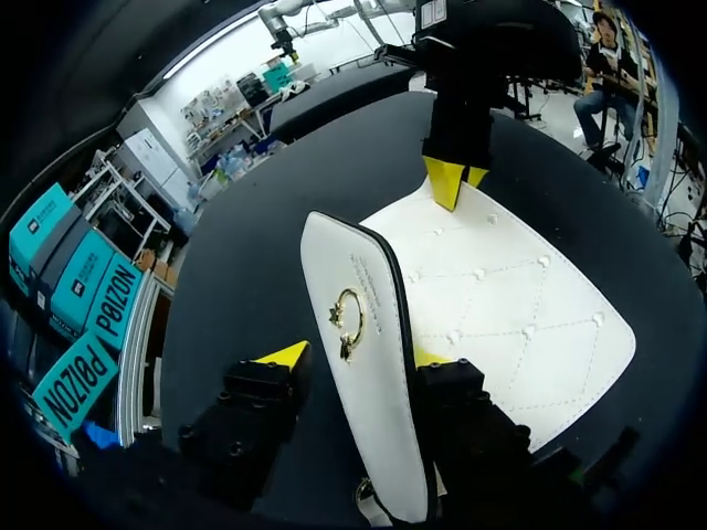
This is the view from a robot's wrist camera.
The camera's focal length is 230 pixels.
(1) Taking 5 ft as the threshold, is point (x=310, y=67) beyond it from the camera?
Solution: yes
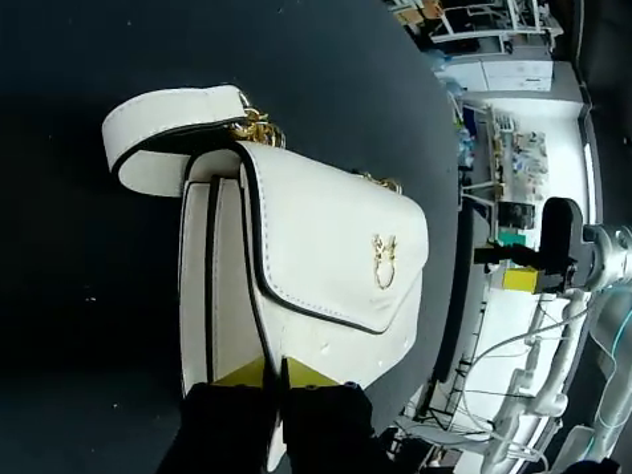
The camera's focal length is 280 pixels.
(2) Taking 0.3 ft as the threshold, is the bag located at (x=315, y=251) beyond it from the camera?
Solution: yes
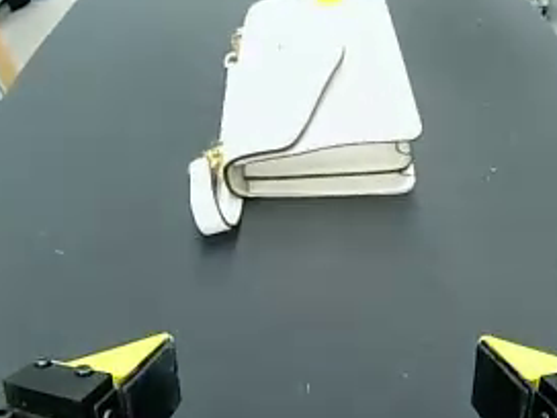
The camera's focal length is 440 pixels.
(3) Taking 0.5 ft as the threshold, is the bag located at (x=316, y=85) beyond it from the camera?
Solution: yes
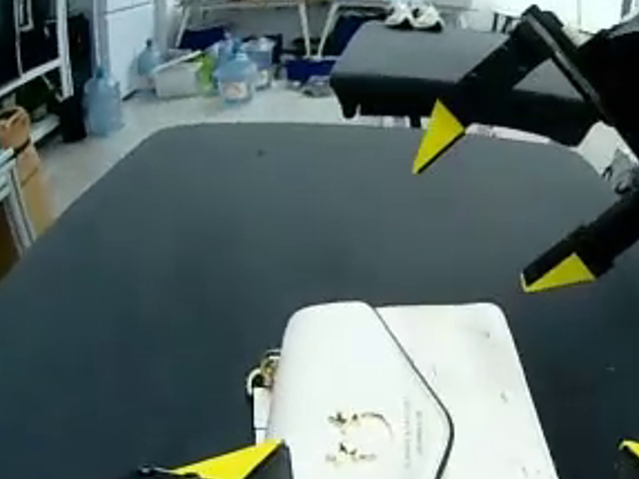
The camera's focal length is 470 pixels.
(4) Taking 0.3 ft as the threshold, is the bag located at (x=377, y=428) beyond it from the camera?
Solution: yes
